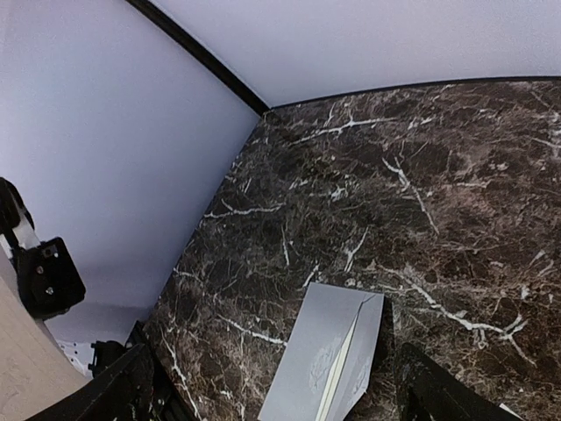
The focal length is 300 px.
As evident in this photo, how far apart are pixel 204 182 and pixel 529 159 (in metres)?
0.742

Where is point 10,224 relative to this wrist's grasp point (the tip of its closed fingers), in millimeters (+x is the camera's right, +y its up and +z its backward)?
(-242, 39, -110)

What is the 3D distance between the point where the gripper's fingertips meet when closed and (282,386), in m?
0.329

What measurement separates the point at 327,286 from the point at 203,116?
59.6 centimetres

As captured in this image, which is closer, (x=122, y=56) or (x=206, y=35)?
(x=122, y=56)

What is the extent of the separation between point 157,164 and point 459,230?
26.79 inches

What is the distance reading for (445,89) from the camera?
0.427m

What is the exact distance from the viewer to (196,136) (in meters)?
0.787

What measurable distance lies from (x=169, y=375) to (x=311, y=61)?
744 millimetres

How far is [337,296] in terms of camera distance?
1.271 feet

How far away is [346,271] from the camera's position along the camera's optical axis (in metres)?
0.400

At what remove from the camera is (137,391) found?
0.263 ft

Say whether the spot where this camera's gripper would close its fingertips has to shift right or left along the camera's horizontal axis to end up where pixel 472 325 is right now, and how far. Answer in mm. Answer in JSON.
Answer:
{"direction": "right", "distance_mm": 209}

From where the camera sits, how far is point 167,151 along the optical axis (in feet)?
2.431

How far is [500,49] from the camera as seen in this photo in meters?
0.331

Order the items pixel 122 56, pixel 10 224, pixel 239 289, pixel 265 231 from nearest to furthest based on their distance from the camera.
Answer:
pixel 10 224 → pixel 239 289 → pixel 265 231 → pixel 122 56

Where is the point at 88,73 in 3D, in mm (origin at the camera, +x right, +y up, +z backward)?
(-445, 335, -584)

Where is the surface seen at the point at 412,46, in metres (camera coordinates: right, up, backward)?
(0.248, 0.291, -0.436)

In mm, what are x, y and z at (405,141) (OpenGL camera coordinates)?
(213, 111, -440)

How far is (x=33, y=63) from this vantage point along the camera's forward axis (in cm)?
49.2

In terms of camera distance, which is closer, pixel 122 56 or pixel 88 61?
pixel 88 61

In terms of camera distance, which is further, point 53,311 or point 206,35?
point 206,35

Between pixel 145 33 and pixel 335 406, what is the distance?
88.7 cm

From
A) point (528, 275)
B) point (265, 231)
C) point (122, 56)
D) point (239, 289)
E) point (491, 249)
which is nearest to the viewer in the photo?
point (528, 275)

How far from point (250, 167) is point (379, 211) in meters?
0.396

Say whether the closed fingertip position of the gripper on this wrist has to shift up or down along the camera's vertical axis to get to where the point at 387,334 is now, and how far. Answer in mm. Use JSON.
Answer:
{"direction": "down", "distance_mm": 92}

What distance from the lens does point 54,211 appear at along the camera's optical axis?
0.578 m
